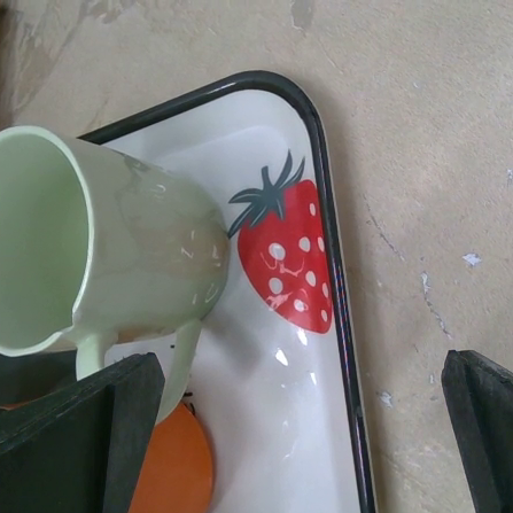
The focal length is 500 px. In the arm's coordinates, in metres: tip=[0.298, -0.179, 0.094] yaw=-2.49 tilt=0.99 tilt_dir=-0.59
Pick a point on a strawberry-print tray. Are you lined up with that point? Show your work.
Strawberry-print tray: pixel (235, 137)
Where the gripper would land if lowered vertically: (389, 350)
Offset right in the picture ≈ -0.077 m
Offset up in the picture ≈ 0.105 m
Picture right, in the arm's axes = (cos(yaw), sin(yaw)) = (cos(-2.49), sin(-2.49)) = (-0.795, -0.606)
Picture up, in the arm's axes = (-sin(yaw), cos(yaw)) = (0.606, -0.795)
Move = offset right * picture right + offset up * picture up = -0.077 * (-0.795, -0.606) + 0.105 * (0.606, -0.795) = (0.125, -0.037) m
Target = tip + move = (0.298, -0.179) + (0.125, -0.037) = (0.423, -0.216) m
Length of the move = sqrt(0.125^2 + (-0.037)^2) = 0.130 m
Lined up (within 0.02 m)? 0.130 >= 0.02, so no
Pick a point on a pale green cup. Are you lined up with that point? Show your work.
Pale green cup: pixel (98, 206)
Where the gripper would land if lowered vertically: (389, 350)
Offset right in the picture ≈ -0.074 m
Offset up in the picture ≈ 0.051 m
Picture right, in the arm's axes = (cos(yaw), sin(yaw)) = (cos(-2.49), sin(-2.49)) = (-0.795, -0.606)
Picture up, in the arm's axes = (-sin(yaw), cos(yaw)) = (0.606, -0.795)
Move = offset right * picture right + offset up * picture up = -0.074 * (-0.795, -0.606) + 0.051 * (0.606, -0.795) = (0.090, 0.004) m
Target = tip + move = (0.298, -0.179) + (0.090, 0.004) = (0.388, -0.175) m
Length of the move = sqrt(0.090^2 + 0.004^2) = 0.090 m
Lined up (within 0.02 m)? 0.090 >= 0.02, so no
